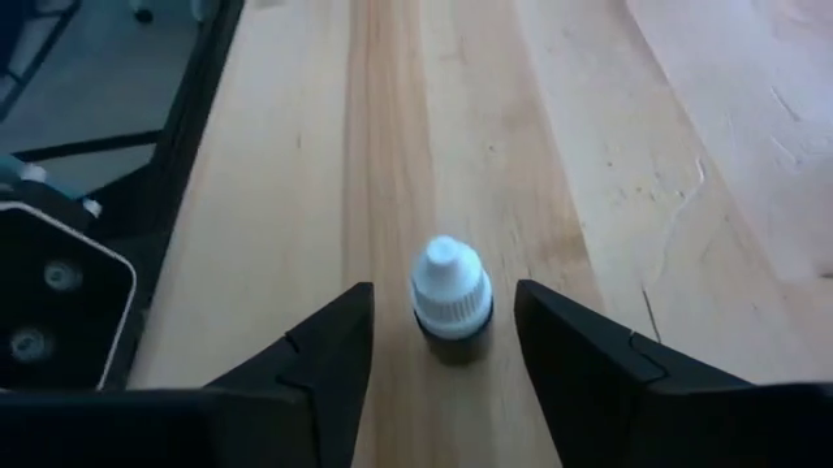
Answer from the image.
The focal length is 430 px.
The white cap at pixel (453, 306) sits 0.028 m from the gripper's fingertips.
